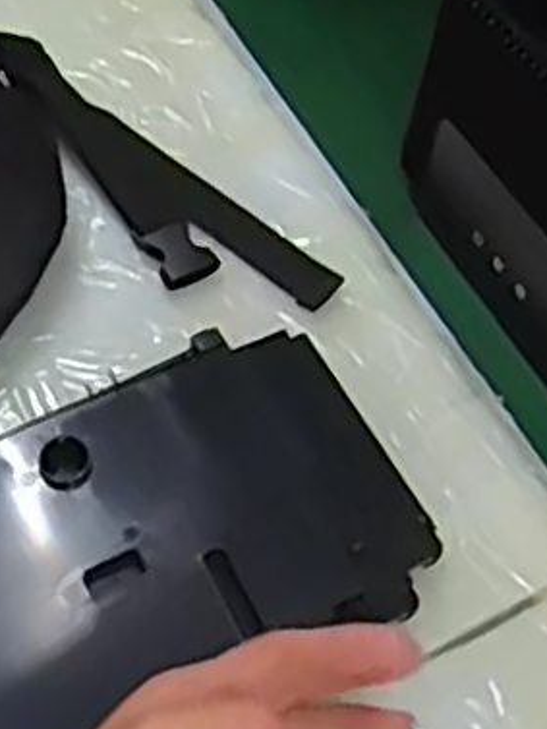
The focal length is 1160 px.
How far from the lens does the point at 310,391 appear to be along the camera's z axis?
1.654 feet

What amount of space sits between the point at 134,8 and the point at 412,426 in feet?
1.054

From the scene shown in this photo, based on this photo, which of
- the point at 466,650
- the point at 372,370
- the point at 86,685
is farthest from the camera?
the point at 372,370

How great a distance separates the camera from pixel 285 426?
48.9 centimetres

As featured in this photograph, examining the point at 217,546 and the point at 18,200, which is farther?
the point at 18,200

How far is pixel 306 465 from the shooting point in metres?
0.479

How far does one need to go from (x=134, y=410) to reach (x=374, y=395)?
0.115 m

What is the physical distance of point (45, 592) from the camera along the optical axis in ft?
1.452

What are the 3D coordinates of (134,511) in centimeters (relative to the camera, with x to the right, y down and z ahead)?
(-5.4, 5.6, 45.8)

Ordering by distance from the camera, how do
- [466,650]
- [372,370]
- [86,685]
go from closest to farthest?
[86,685]
[466,650]
[372,370]

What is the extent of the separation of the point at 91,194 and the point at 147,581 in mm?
223

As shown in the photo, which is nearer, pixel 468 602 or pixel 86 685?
pixel 86 685

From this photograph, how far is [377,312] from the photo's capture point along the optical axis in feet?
1.851

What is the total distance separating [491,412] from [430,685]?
133 millimetres

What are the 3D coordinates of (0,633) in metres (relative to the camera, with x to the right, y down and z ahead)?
(-0.099, 0.096, 0.436)

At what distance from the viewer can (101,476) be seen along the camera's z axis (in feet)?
1.517

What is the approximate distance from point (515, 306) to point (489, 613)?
0.152 metres

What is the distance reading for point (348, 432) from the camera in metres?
0.497

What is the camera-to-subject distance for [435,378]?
548 millimetres

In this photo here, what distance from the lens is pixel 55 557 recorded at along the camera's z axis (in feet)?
1.470

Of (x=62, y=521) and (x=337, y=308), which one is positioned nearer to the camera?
(x=62, y=521)

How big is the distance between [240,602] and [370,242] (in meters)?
0.217

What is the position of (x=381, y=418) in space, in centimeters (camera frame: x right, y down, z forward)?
(4.8, 2.3, 52.4)
